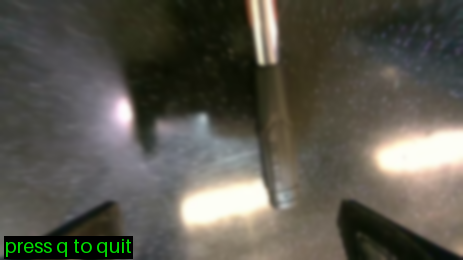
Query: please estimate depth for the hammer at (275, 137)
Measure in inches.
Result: 5.0in.
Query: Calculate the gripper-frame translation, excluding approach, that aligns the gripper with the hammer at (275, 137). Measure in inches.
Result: 0.9in to the right, 0.4in up.
